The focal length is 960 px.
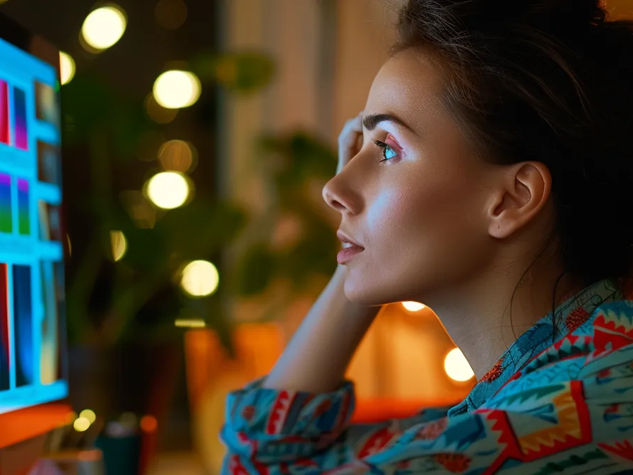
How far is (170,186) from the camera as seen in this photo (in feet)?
7.74

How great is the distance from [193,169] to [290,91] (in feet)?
1.16

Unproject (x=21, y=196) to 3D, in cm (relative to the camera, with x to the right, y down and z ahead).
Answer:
(-26, -4, 84)

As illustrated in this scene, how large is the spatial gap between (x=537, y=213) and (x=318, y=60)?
207 cm

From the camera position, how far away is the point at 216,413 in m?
1.82

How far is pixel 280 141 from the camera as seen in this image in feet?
7.18

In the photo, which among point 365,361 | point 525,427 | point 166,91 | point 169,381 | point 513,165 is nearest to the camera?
point 525,427

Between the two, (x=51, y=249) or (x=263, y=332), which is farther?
(x=263, y=332)

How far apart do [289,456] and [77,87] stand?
1117 mm

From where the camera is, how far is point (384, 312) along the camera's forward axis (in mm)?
2585

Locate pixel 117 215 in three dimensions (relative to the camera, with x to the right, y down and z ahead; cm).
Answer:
(-41, -5, 194)

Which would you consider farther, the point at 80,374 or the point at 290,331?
the point at 290,331

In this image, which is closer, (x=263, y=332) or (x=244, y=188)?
(x=263, y=332)

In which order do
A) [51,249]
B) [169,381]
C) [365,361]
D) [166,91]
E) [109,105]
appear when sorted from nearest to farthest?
[51,249], [169,381], [109,105], [166,91], [365,361]

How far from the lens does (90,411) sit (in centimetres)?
138

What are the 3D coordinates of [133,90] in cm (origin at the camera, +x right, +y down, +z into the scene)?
(-48, -39, 252)

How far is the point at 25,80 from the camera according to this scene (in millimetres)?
864

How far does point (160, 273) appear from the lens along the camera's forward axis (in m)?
1.92

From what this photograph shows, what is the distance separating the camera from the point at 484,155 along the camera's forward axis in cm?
76

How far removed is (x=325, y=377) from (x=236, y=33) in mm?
1862

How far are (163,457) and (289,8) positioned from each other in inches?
52.6

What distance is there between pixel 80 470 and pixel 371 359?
1819 mm

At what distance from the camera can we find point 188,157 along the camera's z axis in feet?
8.61
